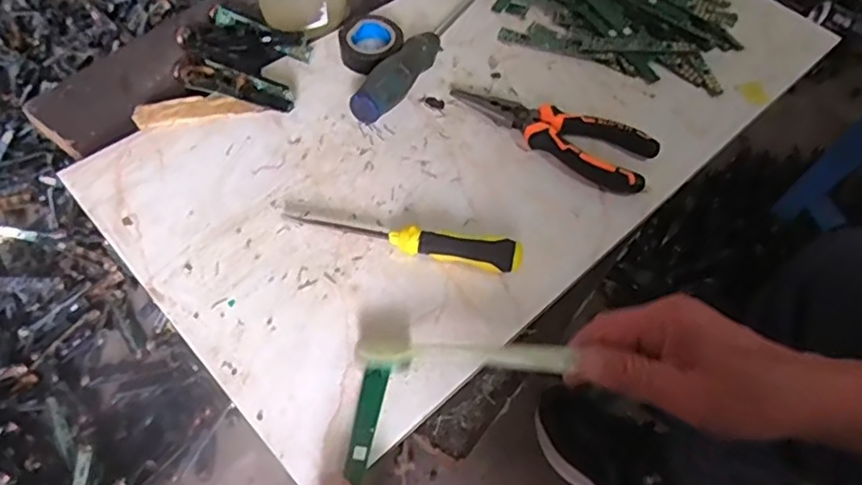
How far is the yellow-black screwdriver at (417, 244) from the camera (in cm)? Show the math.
Edges: (285, 216), (521, 247)
Real size across the line of sight ≈ 15.7 cm
Size in the image = √((521 − 285)² + (247 − 216)²) = 238 px
Focal length ≈ 620 px
Depth = focal length × real size ÷ size in the image = 620 × 15.7 ÷ 238 = 40.9 cm
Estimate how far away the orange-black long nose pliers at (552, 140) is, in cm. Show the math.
Edges: (451, 89), (654, 157)
Real size across the line of sight ≈ 16.5 cm
Size in the image = √((654 − 451)² + (157 − 89)²) = 214 px
Depth = focal length × real size ÷ size in the image = 620 × 16.5 ÷ 214 = 47.8 cm
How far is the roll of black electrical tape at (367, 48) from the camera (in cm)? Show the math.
Edges: (343, 63), (394, 21)
Real size across the line of sight ≈ 5.4 cm
Size in the image = √((394 − 343)² + (63 − 21)²) = 66 px
Depth = focal length × real size ÷ size in the image = 620 × 5.4 ÷ 66 = 50.7 cm
